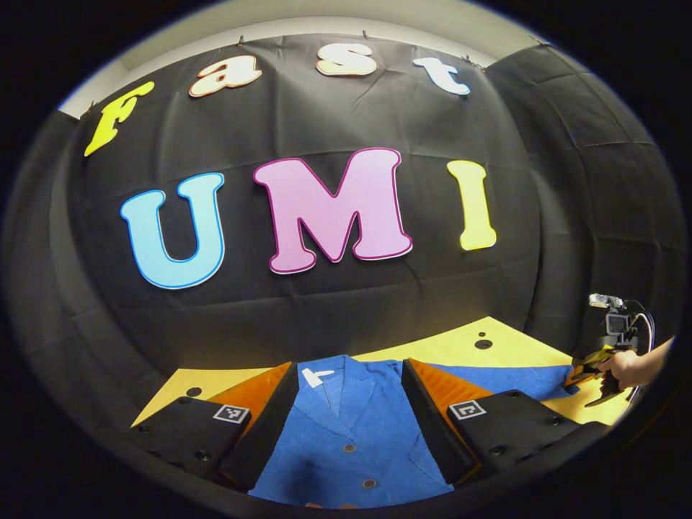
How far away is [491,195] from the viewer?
623 millimetres

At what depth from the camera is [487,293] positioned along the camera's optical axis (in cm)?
70.9

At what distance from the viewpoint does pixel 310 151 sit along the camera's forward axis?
1.684ft

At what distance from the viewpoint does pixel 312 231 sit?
557 mm

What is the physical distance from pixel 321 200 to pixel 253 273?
272 mm

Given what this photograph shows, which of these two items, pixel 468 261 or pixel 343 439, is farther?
pixel 468 261

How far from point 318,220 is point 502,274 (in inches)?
26.71

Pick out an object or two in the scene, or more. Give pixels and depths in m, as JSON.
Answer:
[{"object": "blue corduroy shirt", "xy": [345, 432], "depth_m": 0.297}, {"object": "yellow table", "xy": [453, 347], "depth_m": 0.602}]

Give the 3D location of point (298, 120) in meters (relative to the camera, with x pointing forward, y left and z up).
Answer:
(0.487, 0.121, 0.411)

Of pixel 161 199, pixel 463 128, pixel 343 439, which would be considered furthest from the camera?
pixel 463 128

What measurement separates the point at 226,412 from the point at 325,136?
24.24 inches

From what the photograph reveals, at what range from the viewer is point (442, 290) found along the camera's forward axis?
0.666 meters

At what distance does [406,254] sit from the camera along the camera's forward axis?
0.614 meters

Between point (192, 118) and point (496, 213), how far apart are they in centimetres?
99.9

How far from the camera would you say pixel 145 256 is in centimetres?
47.5

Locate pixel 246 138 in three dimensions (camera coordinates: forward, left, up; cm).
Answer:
(47.6, 25.2, 35.3)

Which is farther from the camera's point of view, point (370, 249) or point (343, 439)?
point (370, 249)

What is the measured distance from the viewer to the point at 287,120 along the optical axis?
18.99 inches
